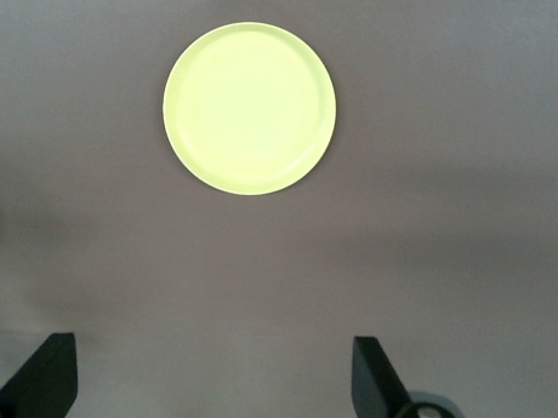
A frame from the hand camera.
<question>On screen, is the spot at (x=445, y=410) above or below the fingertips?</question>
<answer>The spot at (x=445, y=410) appears below the fingertips in the image.</answer>
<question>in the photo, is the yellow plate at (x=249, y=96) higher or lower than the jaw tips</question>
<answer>In the photo, the yellow plate at (x=249, y=96) appears higher than the jaw tips.</answer>
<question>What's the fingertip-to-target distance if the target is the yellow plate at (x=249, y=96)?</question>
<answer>The distance separating the yellow plate from the fingertips is 38.1 centimeters.</answer>
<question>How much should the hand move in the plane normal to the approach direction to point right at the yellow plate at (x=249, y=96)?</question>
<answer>To line the gripper up with the yellow plate at (x=249, y=96) in its own frame, it should move 1.3 centimeters right and 10.7 centimeters up.</answer>
